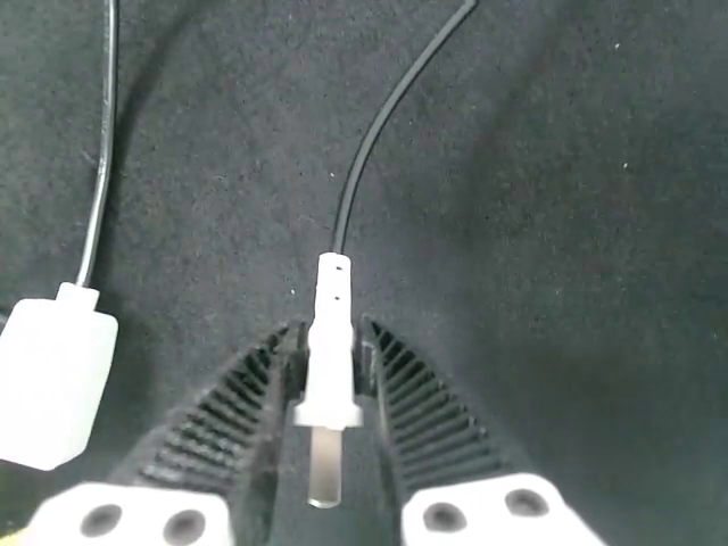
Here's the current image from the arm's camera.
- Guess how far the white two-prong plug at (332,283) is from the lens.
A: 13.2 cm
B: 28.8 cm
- A
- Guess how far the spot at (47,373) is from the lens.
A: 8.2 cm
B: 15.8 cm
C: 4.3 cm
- B
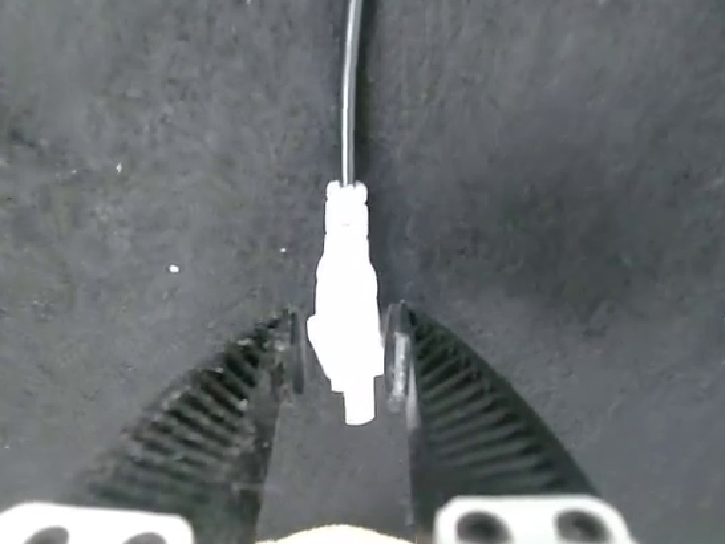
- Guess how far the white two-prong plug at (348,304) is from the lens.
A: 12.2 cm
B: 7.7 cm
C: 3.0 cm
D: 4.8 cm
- A
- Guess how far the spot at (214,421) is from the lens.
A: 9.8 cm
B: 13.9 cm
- A
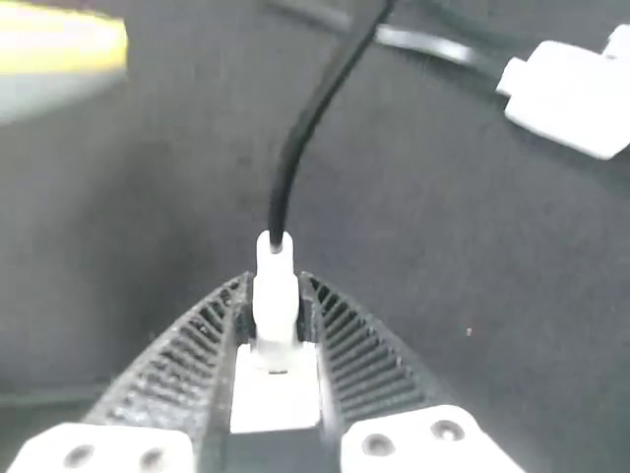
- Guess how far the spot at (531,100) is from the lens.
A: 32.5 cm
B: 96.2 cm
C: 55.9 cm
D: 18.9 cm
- D
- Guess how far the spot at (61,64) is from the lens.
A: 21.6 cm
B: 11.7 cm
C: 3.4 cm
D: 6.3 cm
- B
